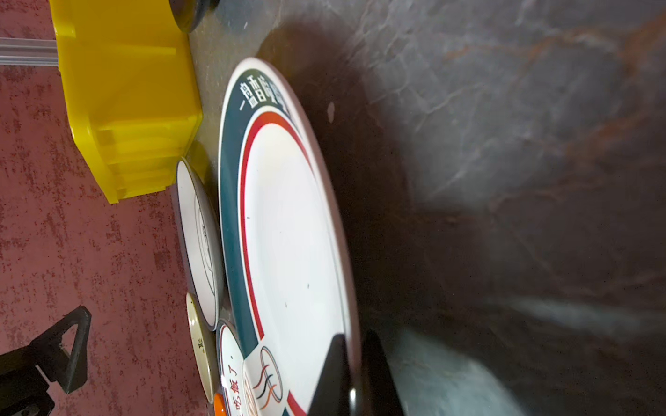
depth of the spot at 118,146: 12.0 inches
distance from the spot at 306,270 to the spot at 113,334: 28.0 inches
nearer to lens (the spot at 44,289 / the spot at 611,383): the spot at 611,383
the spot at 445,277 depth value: 3.5 inches
